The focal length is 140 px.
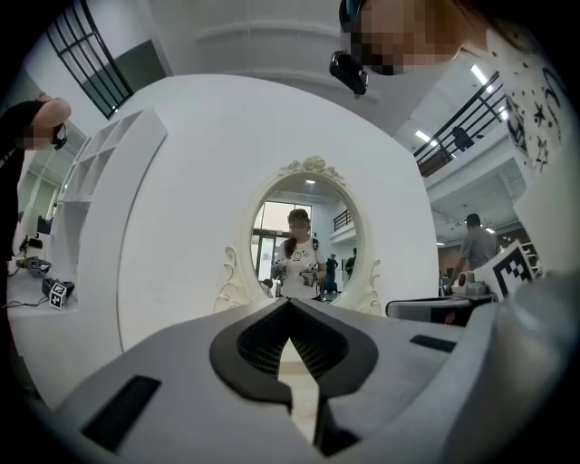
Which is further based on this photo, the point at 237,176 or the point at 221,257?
the point at 237,176

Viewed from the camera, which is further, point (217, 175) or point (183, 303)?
point (217, 175)

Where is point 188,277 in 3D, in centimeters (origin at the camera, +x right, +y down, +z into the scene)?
(-41.6, 19.0, 47.1)

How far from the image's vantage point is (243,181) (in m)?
0.56

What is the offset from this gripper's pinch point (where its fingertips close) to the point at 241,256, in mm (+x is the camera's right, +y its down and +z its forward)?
(-177, 37, 354)

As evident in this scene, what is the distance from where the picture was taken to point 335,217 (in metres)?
0.59

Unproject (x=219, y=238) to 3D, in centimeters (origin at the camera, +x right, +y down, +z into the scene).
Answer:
(-27.5, 2.9, 50.5)

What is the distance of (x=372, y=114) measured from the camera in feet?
10.06

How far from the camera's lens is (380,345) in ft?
0.13

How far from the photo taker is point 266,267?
0.50 meters

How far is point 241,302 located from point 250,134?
793 millimetres

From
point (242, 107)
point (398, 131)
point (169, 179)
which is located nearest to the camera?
point (169, 179)

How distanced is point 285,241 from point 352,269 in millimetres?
302

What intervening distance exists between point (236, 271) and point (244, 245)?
98mm

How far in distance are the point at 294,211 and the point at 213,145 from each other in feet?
1.88

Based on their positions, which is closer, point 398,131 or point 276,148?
point 276,148

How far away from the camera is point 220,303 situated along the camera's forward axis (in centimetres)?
42.5

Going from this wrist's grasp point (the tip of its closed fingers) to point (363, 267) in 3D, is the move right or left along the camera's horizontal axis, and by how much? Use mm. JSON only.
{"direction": "right", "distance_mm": 288}

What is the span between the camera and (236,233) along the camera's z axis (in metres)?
0.50

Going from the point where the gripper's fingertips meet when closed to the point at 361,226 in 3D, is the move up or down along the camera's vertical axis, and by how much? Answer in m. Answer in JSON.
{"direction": "up", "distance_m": 0.076}

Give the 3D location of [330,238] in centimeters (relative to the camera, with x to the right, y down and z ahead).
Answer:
(17.4, 3.2, 57.0)

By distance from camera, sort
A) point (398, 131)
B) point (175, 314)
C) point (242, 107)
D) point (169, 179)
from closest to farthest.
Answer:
point (175, 314), point (169, 179), point (242, 107), point (398, 131)

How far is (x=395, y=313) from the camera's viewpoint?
0.423 feet

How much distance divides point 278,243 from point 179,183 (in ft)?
1.90

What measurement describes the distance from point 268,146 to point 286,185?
0.788 feet

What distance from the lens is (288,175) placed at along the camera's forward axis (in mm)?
555

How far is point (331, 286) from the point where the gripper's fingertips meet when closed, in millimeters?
468
